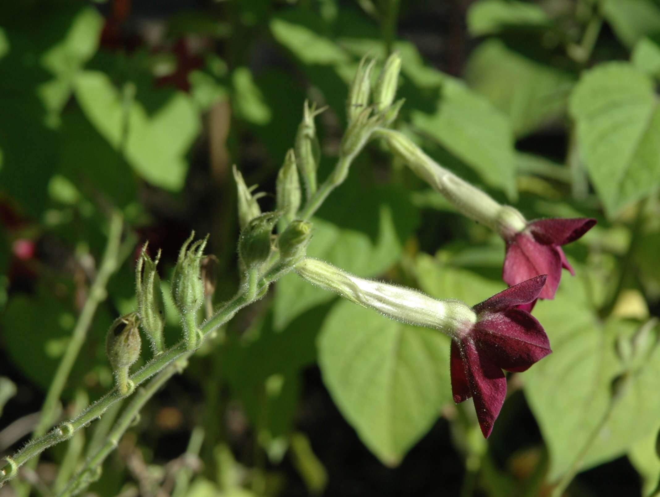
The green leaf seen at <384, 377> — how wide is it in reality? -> 5.1 cm.
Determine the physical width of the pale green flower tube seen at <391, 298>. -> 0.7 cm.
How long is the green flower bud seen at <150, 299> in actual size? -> 2.4 cm.
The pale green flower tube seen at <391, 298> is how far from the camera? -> 25.1 cm.
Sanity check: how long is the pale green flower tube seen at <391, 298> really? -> 4.3 cm.
